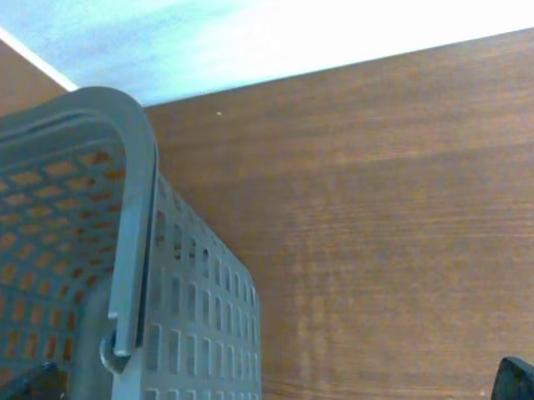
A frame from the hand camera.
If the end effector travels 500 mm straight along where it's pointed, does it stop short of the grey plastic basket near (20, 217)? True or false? false
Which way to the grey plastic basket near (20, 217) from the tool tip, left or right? left
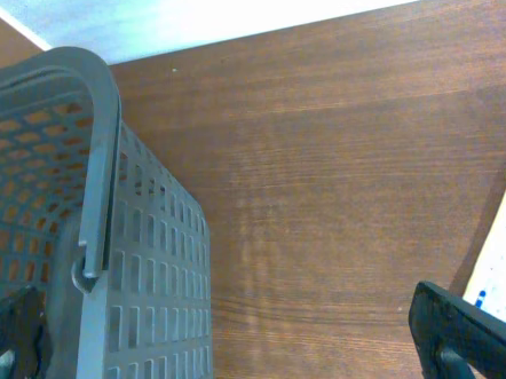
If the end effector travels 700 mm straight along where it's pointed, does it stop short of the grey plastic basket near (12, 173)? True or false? false
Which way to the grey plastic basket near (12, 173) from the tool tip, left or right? left
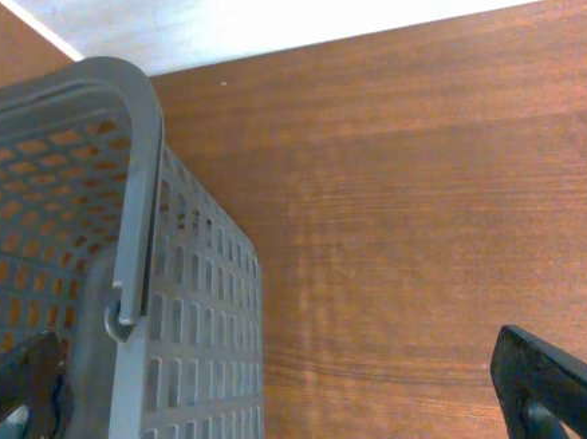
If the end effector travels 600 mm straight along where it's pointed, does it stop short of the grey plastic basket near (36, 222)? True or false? false
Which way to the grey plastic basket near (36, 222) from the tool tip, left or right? left
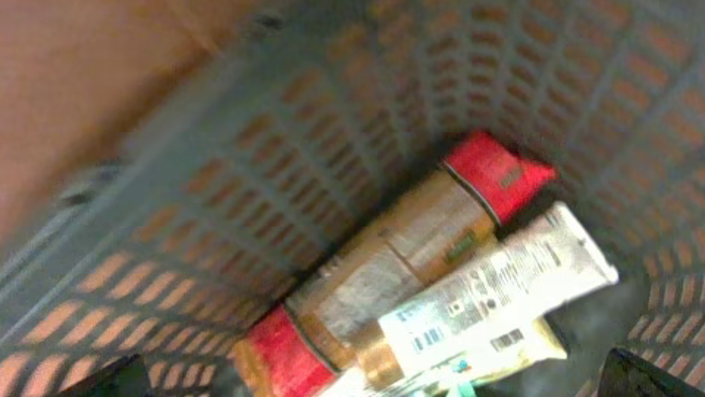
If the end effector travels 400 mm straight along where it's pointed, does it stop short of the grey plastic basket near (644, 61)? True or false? false
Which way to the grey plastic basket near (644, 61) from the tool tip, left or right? right
